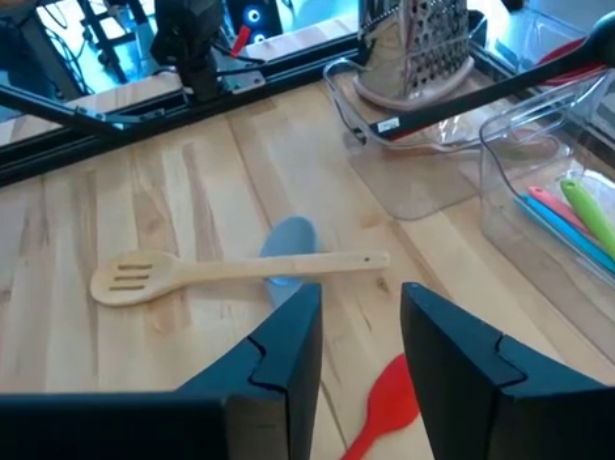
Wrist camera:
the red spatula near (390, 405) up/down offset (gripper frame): 0.172 meters down.
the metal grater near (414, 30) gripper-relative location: 0.083 meters right, 0.099 meters up, 0.420 meters forward.
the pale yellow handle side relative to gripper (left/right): Left.
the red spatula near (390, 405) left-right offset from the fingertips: 0.035 meters right.
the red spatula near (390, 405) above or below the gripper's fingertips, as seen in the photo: Below.
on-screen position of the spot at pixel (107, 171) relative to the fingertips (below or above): Above.
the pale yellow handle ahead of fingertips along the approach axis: 0.247 meters.
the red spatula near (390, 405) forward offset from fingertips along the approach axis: 0.150 meters.
